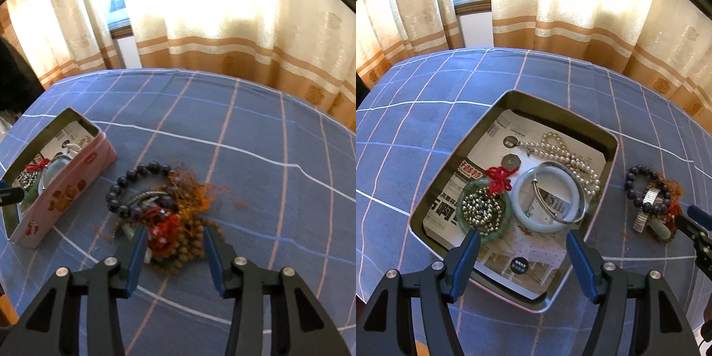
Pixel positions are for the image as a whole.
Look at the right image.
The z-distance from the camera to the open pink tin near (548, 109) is 19.5 centimetres.
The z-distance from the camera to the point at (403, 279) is 5.6 centimetres.
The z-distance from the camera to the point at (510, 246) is 16.5 centimetres.
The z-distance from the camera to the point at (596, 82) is 27.7 centimetres.
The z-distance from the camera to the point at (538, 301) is 13.2 centimetres.
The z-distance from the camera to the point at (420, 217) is 14.1 centimetres.
